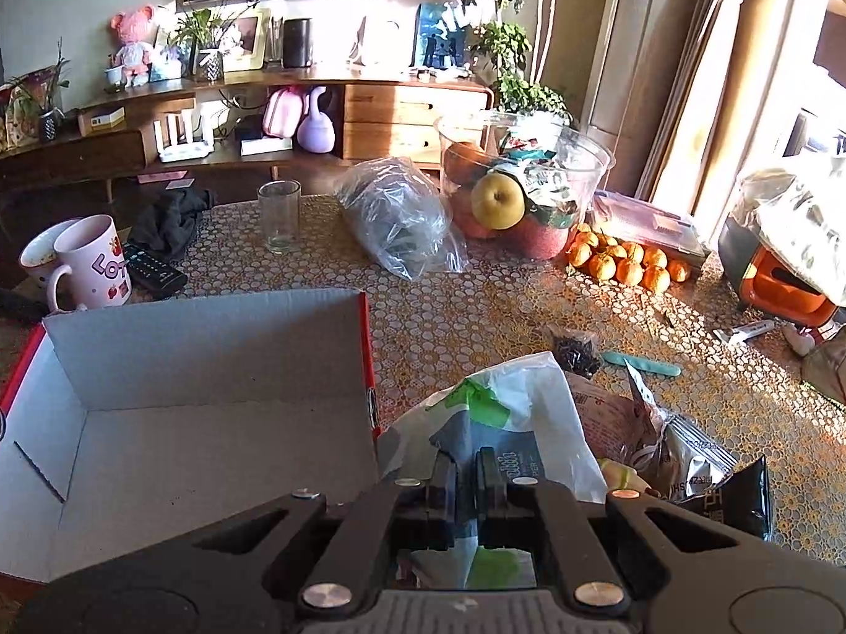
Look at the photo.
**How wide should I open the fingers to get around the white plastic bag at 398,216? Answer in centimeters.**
10.4 cm

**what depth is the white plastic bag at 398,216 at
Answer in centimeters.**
48.2 cm

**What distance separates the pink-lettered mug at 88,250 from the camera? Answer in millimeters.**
354 mm

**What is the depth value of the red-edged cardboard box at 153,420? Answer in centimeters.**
32.6 cm

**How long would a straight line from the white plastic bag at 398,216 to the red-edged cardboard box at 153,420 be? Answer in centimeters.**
32.1 cm

